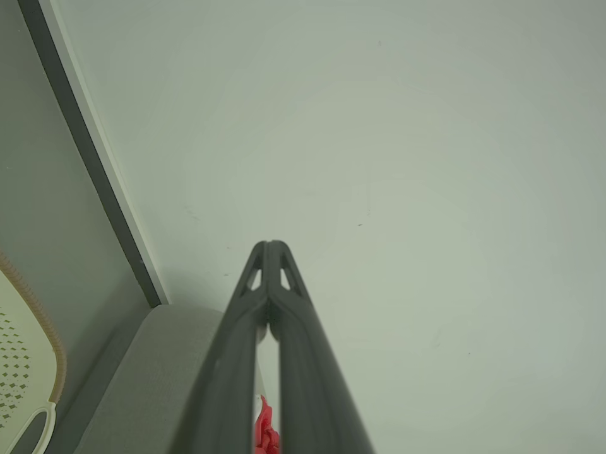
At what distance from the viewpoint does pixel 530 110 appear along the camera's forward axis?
591 millimetres

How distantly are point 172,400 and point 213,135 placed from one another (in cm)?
50.4

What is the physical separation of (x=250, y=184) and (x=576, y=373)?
1.072 metres

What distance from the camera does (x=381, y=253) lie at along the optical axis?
0.741m

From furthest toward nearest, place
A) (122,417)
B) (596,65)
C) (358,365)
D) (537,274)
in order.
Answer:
(358,365)
(537,274)
(596,65)
(122,417)

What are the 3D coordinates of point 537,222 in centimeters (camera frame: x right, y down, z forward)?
(49.9, -0.8, 68.8)

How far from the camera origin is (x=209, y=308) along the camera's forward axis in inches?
32.07

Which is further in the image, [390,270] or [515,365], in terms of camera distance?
[515,365]

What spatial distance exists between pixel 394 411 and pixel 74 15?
50.63 inches

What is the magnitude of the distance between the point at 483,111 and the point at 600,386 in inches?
36.96

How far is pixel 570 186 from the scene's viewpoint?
646 mm

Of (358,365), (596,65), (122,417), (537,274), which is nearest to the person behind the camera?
(122,417)

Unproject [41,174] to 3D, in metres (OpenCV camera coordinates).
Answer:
(-0.477, -0.098, 0.500)

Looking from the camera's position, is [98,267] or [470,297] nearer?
[98,267]

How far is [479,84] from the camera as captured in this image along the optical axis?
1.857ft

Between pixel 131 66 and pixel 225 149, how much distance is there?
22.1 centimetres

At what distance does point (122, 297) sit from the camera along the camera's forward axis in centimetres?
71.3

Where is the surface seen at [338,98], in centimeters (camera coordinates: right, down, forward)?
(6.4, -23.4, 56.9)

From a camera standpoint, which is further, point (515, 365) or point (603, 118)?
point (515, 365)

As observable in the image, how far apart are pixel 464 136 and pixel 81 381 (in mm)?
910

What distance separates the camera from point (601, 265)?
0.738m

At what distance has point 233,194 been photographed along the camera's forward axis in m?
0.652

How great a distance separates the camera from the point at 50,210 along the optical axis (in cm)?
51.7
